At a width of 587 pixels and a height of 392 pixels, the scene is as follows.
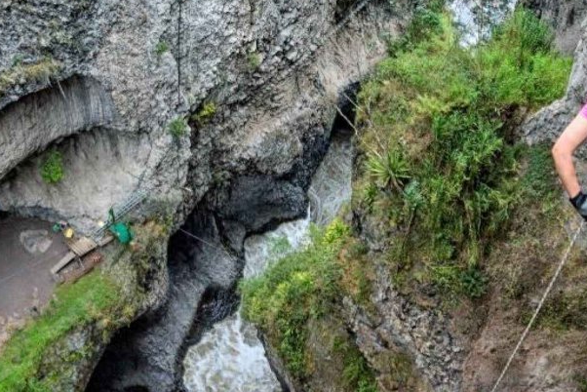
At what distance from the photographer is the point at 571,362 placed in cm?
949

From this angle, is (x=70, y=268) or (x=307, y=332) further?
(x=70, y=268)

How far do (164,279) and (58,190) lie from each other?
254cm

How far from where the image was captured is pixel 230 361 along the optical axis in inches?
672

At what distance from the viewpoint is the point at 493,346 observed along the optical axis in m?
10.2

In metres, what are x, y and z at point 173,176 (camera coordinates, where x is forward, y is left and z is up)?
(15.66, 2.21, 0.32)

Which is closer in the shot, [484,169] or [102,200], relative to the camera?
[484,169]

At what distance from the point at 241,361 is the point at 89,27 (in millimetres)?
7100

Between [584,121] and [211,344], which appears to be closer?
[584,121]

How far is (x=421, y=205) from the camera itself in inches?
418

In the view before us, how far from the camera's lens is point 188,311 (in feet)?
56.0

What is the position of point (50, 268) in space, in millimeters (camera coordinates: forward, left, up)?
(15583, 4494, -1365)

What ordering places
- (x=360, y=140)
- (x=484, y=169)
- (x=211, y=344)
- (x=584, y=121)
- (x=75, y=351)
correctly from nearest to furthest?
1. (x=584, y=121)
2. (x=484, y=169)
3. (x=360, y=140)
4. (x=75, y=351)
5. (x=211, y=344)

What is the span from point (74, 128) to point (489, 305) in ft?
27.3

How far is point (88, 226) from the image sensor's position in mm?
15694

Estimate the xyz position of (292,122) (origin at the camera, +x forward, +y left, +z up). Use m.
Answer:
(17.80, 0.03, 1.49)

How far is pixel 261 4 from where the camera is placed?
52.9 feet

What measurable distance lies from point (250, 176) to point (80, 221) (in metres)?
3.77

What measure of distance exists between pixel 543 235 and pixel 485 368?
176 cm

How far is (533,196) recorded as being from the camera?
1001 cm

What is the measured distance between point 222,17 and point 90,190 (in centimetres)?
397

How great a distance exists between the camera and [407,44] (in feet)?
66.1

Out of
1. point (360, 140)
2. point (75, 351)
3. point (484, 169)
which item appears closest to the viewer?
point (484, 169)
